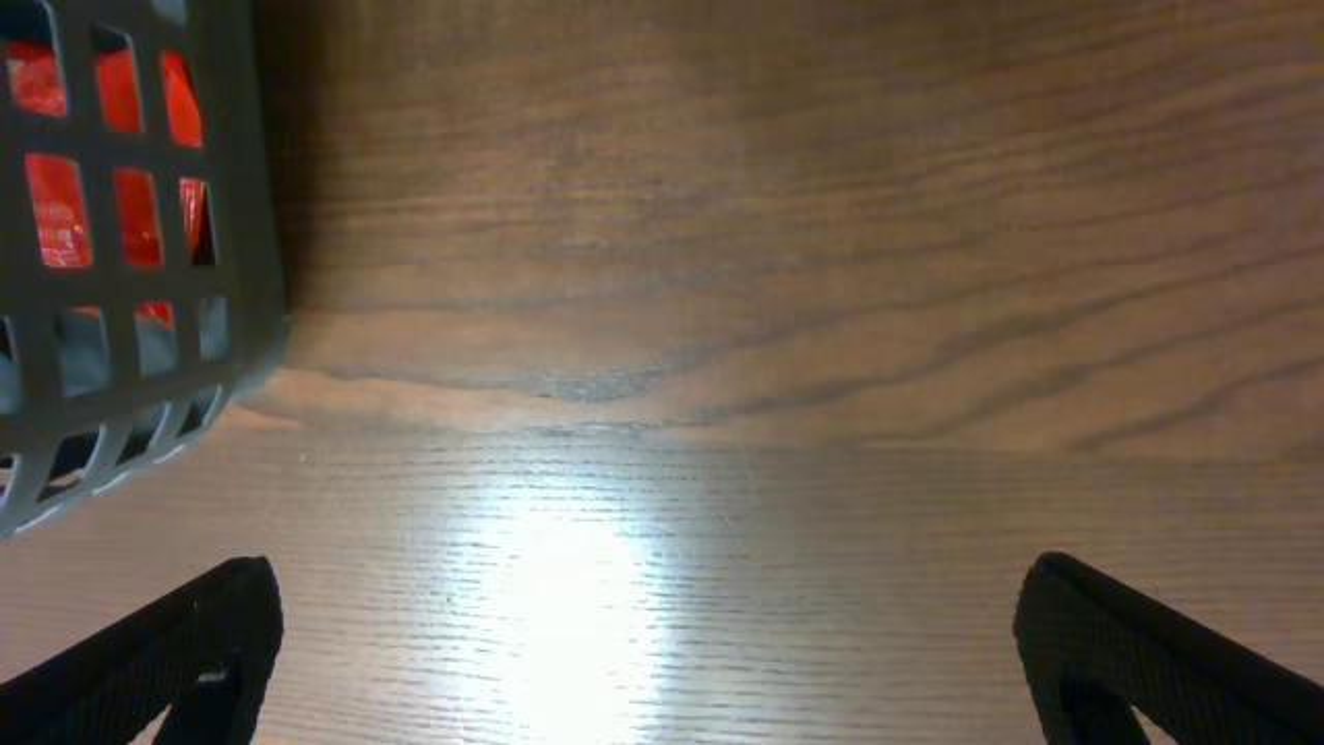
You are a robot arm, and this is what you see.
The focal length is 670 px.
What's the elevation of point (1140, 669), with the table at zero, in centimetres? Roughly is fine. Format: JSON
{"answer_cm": 17}
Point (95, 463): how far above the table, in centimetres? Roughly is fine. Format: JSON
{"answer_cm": 9}
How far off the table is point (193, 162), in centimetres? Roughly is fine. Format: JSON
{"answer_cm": 5}
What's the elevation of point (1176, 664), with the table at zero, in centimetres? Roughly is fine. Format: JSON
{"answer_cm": 17}
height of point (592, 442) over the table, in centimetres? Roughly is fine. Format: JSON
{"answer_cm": 0}
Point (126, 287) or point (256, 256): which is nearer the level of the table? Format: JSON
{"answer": "point (256, 256)"}
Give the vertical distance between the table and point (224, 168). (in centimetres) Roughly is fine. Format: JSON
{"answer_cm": 3}
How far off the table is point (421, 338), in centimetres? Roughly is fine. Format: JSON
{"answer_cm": 0}
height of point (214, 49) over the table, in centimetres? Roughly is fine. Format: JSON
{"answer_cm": 3}
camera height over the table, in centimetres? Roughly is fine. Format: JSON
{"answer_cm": 24}
